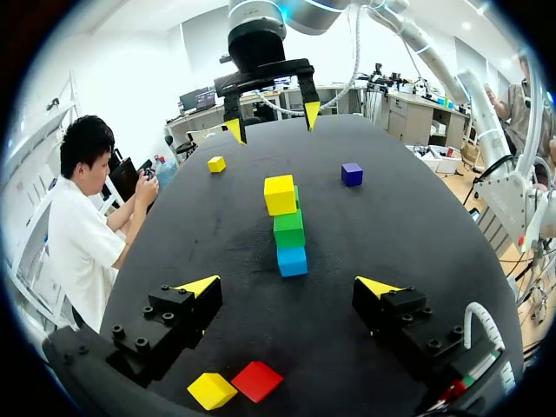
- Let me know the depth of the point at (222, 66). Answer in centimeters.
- Close to 219.7 cm.
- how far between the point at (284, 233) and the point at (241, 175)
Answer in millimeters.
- About 258 mm, straight-line.
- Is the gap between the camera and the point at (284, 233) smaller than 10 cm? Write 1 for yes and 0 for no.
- 0
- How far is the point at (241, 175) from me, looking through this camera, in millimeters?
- 398 mm from the camera.
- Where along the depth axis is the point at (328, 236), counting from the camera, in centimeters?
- Around 24.2 cm.
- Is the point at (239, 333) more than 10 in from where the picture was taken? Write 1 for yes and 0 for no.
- 0
